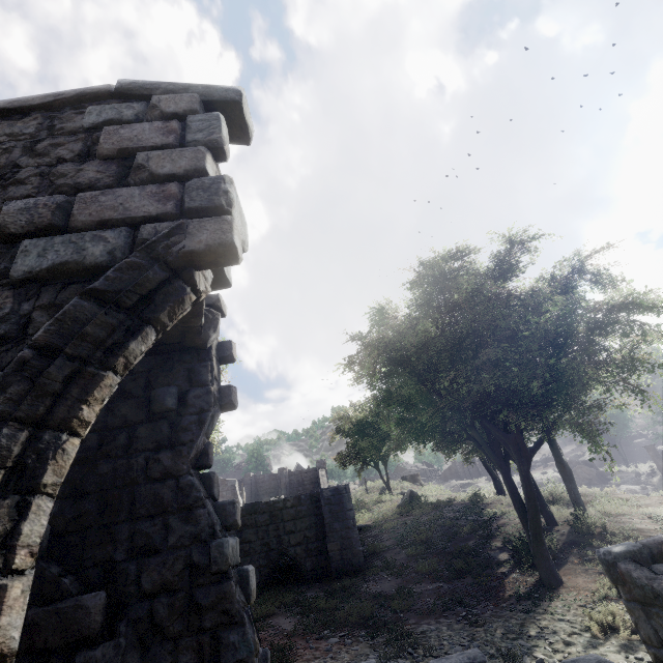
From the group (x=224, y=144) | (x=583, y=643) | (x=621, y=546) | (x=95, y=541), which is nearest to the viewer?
(x=224, y=144)

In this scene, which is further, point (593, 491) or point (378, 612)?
point (593, 491)

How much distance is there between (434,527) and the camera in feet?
48.2

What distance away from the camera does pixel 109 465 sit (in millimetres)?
4539

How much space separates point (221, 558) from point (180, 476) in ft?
3.82

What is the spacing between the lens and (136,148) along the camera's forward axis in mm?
2656

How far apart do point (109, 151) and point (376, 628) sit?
35.7ft

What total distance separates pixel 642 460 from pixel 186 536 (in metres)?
84.8

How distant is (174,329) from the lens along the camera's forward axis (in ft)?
15.9

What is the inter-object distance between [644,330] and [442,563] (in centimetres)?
940

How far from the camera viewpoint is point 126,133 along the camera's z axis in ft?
9.04

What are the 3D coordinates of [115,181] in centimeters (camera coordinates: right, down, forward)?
(-164, -114, 252)

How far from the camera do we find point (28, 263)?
80.3 inches

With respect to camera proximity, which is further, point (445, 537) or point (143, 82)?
point (445, 537)

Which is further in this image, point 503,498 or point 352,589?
point 503,498

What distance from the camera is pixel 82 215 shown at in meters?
2.25

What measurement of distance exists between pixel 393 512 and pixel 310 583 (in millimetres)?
9988

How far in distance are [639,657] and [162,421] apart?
8814 millimetres

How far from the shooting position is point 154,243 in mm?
2066

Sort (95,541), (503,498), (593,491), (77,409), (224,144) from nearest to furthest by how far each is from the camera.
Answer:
1. (77,409)
2. (224,144)
3. (95,541)
4. (593,491)
5. (503,498)

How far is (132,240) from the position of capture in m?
2.20

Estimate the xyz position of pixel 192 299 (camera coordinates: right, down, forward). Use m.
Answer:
(-0.94, -0.21, 2.23)

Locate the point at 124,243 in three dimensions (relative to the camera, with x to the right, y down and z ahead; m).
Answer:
(-1.34, -0.57, 2.14)
